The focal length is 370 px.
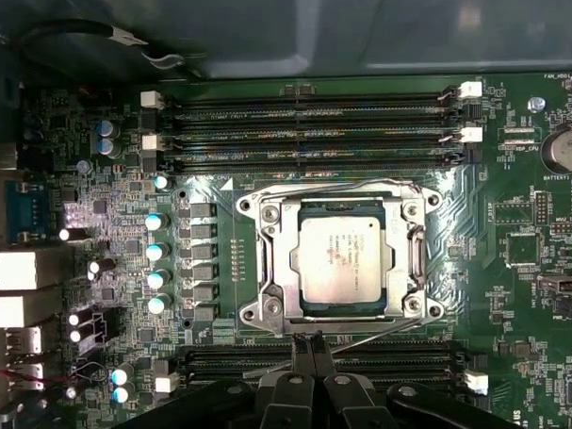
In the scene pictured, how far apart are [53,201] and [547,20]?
23.5 centimetres

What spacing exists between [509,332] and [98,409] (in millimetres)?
217

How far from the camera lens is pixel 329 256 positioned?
0.593 feet

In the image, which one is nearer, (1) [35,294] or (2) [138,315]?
(1) [35,294]

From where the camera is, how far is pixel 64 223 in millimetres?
193

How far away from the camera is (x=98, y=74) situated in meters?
0.18

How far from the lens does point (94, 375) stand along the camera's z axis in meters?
0.19

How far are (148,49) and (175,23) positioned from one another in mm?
26

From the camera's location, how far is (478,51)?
6.56 inches

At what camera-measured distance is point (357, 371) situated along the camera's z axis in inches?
7.28

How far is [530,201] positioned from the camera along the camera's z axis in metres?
0.18

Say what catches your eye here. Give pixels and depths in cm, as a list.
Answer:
- cpu cover [286,273]: 18.3 cm
- thin metal lever rod [371,337]: 18.7 cm

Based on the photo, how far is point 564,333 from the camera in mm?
185

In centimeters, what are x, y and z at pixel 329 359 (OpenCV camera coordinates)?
(1.6, 5.3, 13.3)

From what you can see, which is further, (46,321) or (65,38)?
(46,321)

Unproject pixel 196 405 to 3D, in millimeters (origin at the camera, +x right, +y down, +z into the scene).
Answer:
(-23, 49, 93)

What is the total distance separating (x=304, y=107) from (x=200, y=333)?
0.13 metres

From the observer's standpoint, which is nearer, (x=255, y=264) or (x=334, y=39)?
(x=334, y=39)
